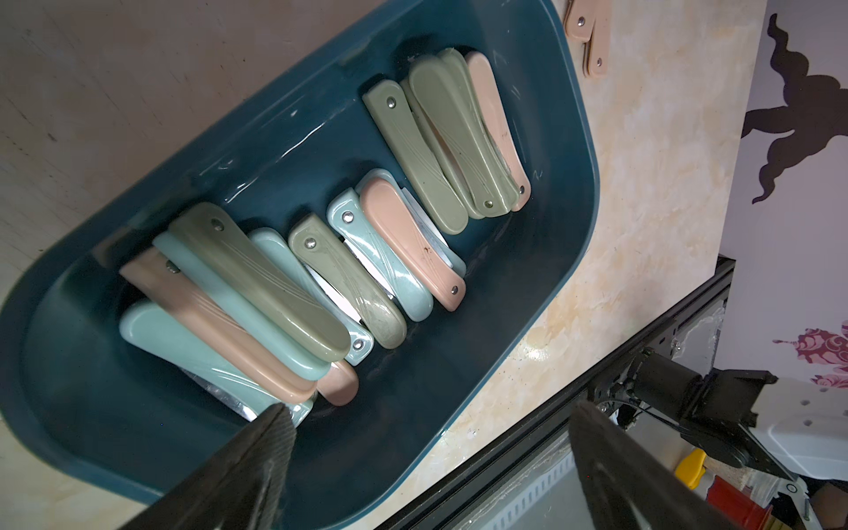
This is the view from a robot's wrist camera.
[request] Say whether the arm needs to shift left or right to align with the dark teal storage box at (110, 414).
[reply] left
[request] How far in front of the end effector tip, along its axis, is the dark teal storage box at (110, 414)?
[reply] roughly 7 millimeters
